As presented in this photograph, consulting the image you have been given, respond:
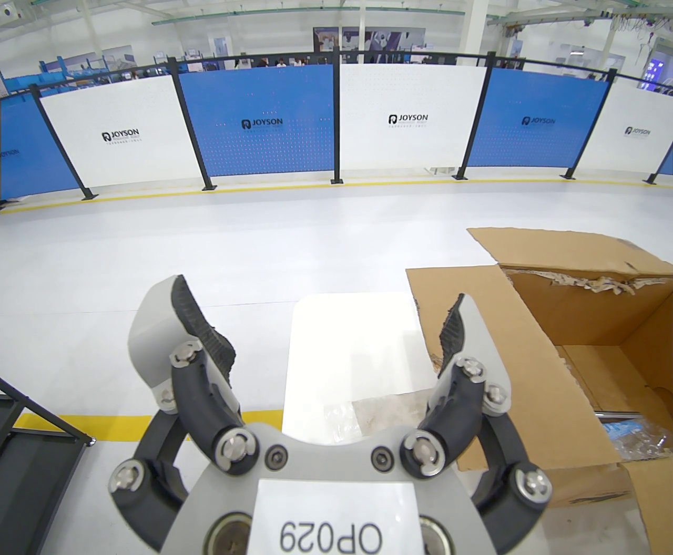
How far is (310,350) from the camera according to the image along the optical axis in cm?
41.4

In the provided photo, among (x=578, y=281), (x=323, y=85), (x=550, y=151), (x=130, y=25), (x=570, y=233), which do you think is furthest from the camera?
(x=130, y=25)

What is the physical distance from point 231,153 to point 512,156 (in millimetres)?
3137

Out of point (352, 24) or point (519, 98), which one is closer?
point (519, 98)

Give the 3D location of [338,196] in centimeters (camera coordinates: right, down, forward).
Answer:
(11.5, -86.4, 248.2)

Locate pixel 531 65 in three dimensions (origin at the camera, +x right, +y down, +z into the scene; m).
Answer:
(2.032, -2.171, 2.251)

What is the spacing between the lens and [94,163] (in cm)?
248.5

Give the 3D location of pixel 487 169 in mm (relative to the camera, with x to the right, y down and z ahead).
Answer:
(1950, -1391, 2958)

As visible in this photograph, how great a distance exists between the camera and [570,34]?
14.017 ft

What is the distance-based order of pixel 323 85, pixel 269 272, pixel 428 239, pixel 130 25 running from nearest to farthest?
1. pixel 269 272
2. pixel 428 239
3. pixel 323 85
4. pixel 130 25

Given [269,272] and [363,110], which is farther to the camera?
[363,110]

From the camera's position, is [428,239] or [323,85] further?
[323,85]

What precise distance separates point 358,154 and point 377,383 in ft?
9.09

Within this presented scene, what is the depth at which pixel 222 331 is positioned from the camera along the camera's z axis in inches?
49.77

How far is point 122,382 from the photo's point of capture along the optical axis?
1.06 m

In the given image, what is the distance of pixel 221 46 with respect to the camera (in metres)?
4.57

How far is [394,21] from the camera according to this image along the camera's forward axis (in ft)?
14.91

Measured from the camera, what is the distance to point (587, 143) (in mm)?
2670

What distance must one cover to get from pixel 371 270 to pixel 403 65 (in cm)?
204.1

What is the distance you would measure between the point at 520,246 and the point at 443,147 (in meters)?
2.88

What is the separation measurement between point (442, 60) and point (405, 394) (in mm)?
3098

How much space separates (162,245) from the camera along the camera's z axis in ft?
6.13

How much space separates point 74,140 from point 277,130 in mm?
2075
